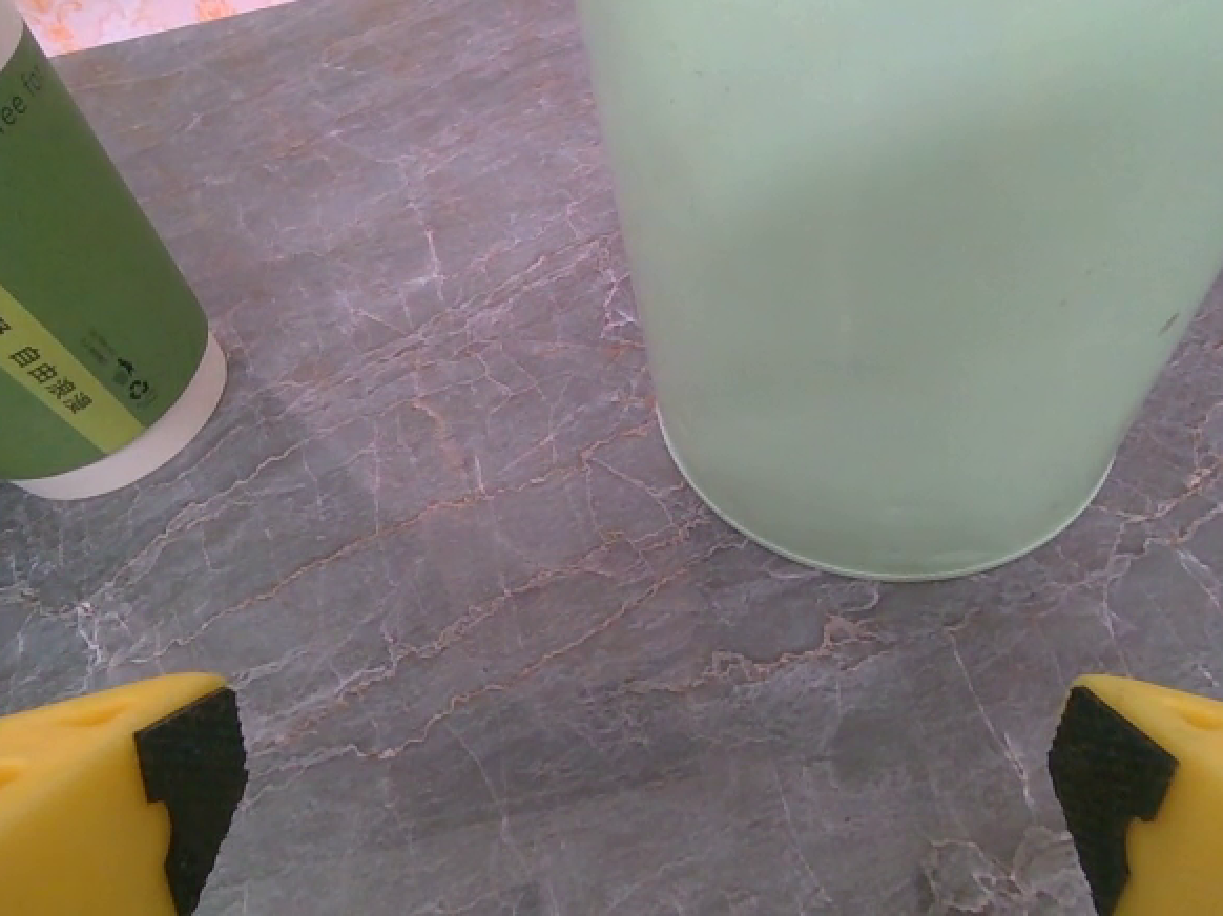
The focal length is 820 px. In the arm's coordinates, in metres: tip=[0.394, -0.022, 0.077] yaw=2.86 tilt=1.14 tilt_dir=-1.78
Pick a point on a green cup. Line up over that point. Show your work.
Green cup: at (946, 158)
Where the gripper would land: (702, 836)
Offset right in the image ~ 0.038 m
Offset up in the image ~ 0.045 m
Image right, in the arm's axes = (cos(yaw), sin(yaw)) = (cos(2.86), sin(2.86)) = (-0.961, 0.278)
Image up, in the arm's axes = (-sin(yaw), cos(yaw)) = (-0.278, -0.961)
Move = offset right * image right + offset up * image up = 0.038 * (-0.961, 0.278) + 0.045 * (-0.278, -0.961) = (-0.049, -0.033) m
New position = tip + move = (0.394, -0.022) + (-0.049, -0.033) = (0.345, -0.055) m
Distance to move = sqrt((-0.049)**2 + (-0.033)**2) = 0.059 m
Lined up before moving (within 0.02 m)? 0.059 >= 0.02, so no
